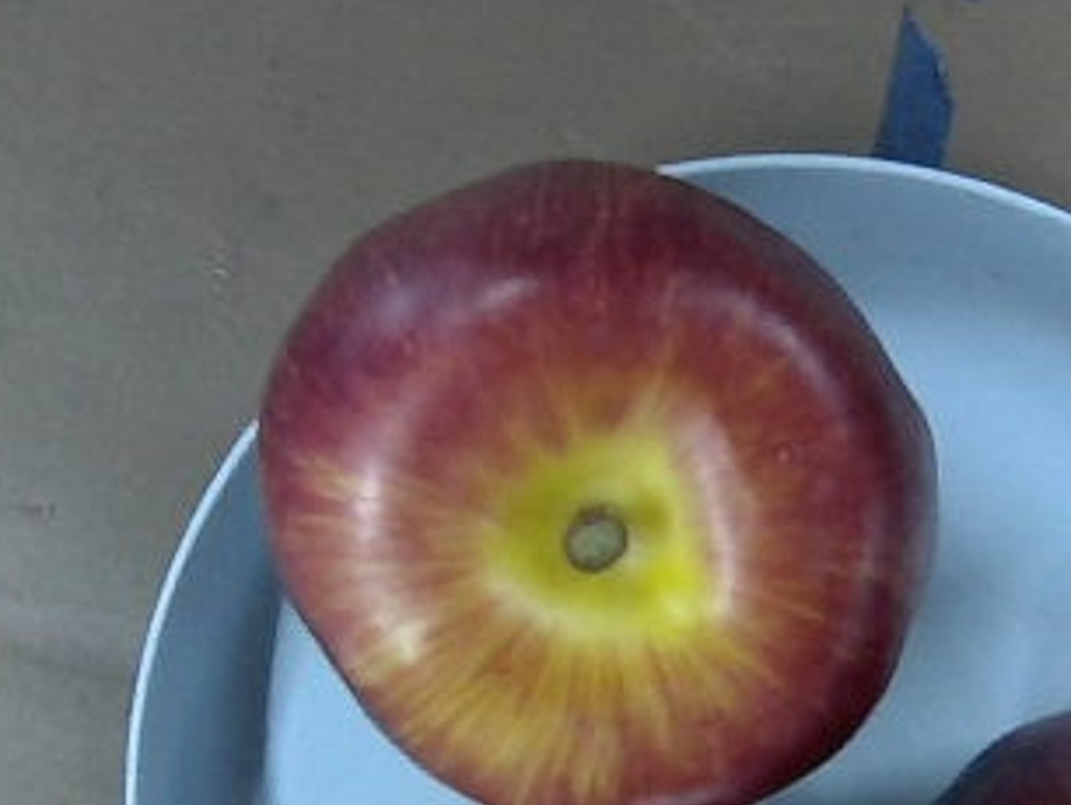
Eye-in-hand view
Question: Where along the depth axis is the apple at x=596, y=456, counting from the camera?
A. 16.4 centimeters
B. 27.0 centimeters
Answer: A

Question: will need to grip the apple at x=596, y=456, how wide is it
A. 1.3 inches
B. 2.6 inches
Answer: B

